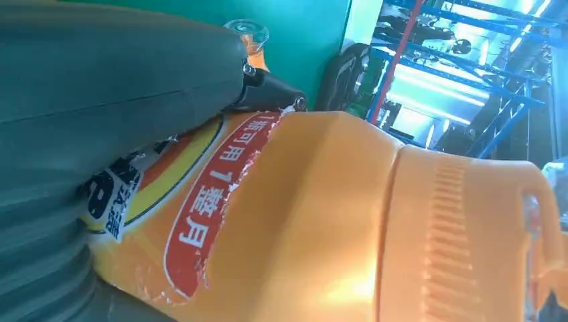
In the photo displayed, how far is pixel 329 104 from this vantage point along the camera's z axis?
89.4 cm
